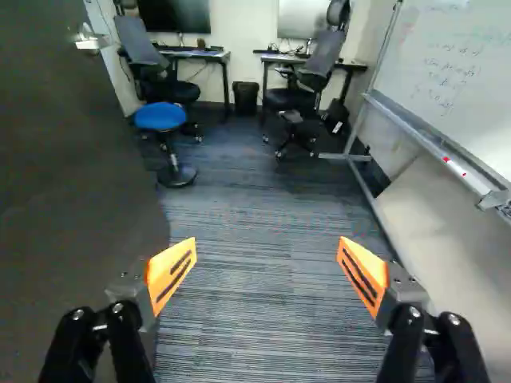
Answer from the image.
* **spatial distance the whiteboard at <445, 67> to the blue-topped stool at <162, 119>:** 1.57 metres
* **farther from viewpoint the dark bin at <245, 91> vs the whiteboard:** the dark bin
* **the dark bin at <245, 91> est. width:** 0.30 metres
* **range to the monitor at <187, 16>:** 2.15 metres
